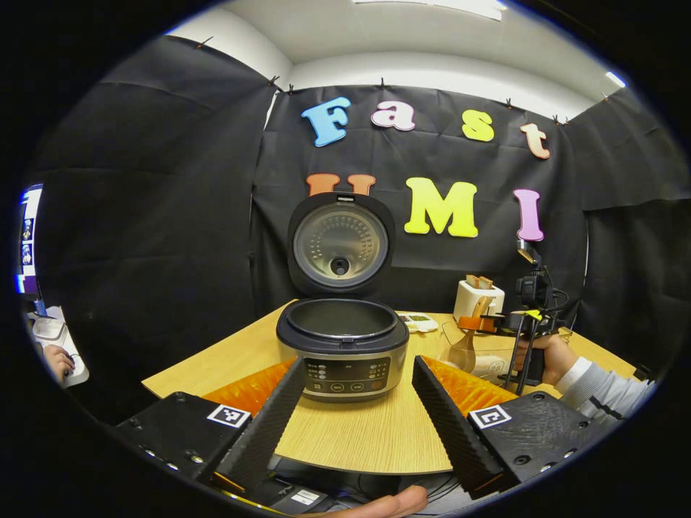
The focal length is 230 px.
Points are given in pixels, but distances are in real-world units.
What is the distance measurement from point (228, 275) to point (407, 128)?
1.131 m

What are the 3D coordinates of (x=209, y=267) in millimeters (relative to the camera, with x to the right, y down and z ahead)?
(-565, 36, 830)

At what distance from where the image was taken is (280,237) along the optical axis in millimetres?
1009

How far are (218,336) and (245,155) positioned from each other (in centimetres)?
93.6

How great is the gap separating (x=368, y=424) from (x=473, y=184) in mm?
1074

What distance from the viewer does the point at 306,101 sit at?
3.221ft

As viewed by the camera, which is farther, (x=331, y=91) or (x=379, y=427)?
(x=331, y=91)

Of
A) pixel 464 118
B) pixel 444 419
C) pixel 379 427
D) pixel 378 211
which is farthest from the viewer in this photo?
pixel 464 118

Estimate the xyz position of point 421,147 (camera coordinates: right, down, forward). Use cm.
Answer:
(34.0, -59.3, 91.5)

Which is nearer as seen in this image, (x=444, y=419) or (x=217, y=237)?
(x=444, y=419)

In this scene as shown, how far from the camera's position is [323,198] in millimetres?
418

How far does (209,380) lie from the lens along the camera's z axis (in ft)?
1.037

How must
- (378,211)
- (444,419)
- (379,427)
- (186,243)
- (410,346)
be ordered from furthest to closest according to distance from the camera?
(186,243) → (410,346) → (378,211) → (379,427) → (444,419)

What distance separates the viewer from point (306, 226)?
0.449 m

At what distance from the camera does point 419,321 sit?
725mm

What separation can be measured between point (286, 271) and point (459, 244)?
0.787m

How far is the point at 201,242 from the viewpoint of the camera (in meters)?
0.791

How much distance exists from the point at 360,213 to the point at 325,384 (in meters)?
0.345

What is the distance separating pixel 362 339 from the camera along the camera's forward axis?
31.0cm

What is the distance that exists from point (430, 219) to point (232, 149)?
956 mm

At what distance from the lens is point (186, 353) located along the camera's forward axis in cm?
70.5

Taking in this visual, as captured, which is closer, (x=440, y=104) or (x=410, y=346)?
(x=410, y=346)

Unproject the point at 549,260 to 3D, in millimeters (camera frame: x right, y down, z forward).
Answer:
(923, 5, 741)
